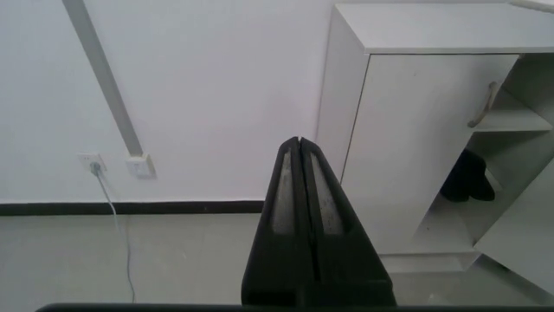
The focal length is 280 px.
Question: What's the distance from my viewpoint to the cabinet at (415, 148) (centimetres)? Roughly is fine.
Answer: 58cm

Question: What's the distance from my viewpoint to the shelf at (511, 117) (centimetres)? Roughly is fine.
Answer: 69cm

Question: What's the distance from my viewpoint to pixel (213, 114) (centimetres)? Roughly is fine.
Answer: 84cm

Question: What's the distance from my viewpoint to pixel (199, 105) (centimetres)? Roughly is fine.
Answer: 82cm

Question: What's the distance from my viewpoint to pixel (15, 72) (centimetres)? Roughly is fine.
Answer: 74cm

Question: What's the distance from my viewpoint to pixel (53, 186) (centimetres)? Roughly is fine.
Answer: 104cm

